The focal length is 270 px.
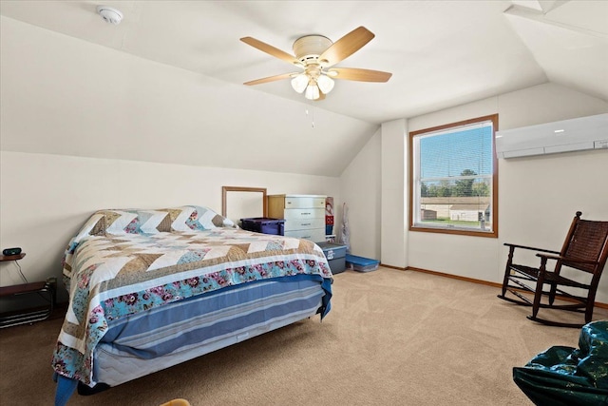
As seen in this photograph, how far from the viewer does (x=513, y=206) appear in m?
3.46

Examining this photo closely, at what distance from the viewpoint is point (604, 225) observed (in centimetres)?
255

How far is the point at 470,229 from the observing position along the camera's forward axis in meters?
3.91

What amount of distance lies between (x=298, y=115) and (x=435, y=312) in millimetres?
3005

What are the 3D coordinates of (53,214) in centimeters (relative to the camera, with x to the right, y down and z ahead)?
(-265, 12, 291)

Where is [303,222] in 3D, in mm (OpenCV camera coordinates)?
(-8, 317, 4574)

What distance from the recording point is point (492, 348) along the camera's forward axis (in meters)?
2.10

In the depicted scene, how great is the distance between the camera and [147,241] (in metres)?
2.37

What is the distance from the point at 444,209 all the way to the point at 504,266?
1.10 metres

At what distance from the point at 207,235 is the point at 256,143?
178 cm

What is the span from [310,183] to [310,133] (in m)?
1.19

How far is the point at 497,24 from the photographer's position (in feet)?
6.87

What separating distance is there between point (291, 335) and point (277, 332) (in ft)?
0.43

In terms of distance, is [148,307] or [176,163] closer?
[148,307]

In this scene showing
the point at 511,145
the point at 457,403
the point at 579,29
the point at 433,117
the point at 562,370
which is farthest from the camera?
the point at 433,117

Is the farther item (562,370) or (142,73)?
(142,73)

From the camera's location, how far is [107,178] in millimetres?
3236

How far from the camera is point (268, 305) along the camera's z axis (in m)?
2.05

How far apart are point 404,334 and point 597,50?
2.58m

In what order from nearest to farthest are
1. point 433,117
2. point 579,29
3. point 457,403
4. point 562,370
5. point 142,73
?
point 562,370 → point 457,403 → point 579,29 → point 142,73 → point 433,117

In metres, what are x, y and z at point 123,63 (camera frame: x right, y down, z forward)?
(-1.68, -1.30, 2.56)

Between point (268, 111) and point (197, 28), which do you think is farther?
point (268, 111)

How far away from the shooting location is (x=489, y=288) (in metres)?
3.53
